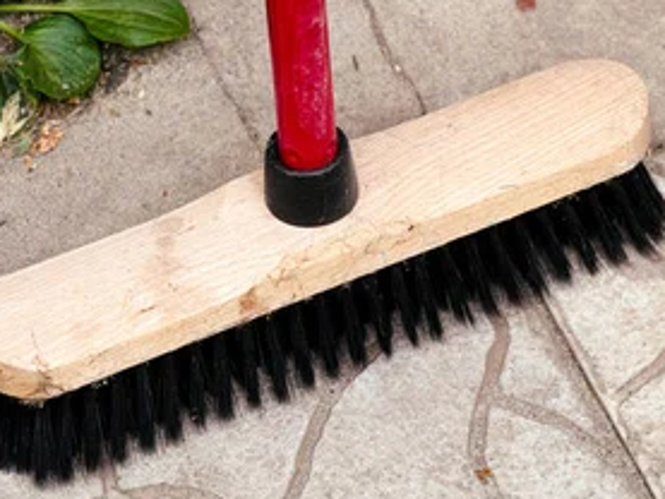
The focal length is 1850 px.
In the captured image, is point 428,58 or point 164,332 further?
point 428,58

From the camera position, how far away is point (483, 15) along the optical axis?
8.26 feet

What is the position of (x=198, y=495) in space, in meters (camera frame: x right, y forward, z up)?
(-0.16, 2.14, -0.28)

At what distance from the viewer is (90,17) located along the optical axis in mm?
2400

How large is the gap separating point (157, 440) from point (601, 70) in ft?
2.26

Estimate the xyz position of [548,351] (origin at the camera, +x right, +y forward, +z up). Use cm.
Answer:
(26, 225, -12)

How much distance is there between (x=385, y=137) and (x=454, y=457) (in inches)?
15.0

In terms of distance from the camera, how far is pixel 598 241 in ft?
7.54

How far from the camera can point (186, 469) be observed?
2.16 m

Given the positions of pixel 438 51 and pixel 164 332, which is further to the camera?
pixel 438 51

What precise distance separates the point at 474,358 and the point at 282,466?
27cm

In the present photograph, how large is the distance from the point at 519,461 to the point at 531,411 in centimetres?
7

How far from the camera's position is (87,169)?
93.4 inches

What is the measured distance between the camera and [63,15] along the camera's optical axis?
2410 mm

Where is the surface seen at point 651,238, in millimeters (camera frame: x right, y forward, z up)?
(398, 2329, 14)

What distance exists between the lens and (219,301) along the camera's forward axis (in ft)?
6.67

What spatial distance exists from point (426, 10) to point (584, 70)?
0.36 metres

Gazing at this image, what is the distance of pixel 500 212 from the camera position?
2.13 metres

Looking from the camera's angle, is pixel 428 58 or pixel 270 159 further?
pixel 428 58

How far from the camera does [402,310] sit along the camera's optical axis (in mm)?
2210

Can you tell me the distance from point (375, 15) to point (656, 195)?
470 mm
